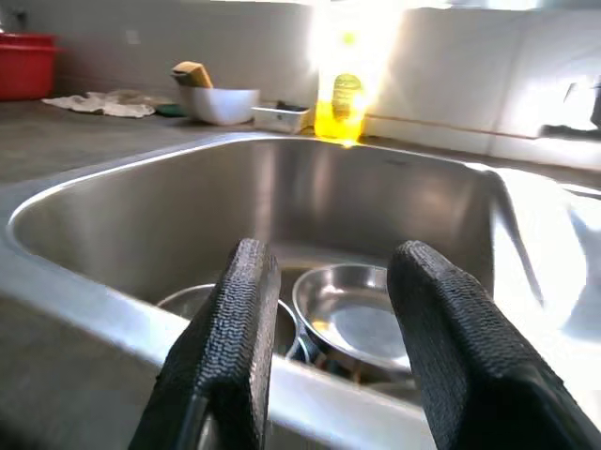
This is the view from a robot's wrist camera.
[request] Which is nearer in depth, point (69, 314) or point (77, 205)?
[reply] Point (69, 314)
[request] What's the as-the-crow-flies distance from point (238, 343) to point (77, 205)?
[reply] About 308 mm
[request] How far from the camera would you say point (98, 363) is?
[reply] About 135 mm
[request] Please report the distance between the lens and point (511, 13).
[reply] About 497 mm
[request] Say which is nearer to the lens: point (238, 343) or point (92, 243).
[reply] Point (238, 343)
